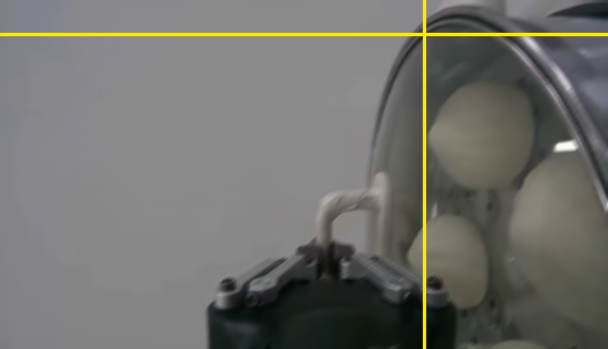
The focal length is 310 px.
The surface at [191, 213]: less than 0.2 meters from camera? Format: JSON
{"answer": false}
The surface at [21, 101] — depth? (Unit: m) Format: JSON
{"answer_m": 0.493}
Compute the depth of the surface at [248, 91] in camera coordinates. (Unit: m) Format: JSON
{"answer_m": 0.494}
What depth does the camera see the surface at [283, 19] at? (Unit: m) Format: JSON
{"answer_m": 0.501}
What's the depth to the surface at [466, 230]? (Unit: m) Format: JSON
{"answer_m": 0.255}
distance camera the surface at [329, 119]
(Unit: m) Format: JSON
{"answer_m": 0.497}
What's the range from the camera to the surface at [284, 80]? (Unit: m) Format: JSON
{"answer_m": 0.497}
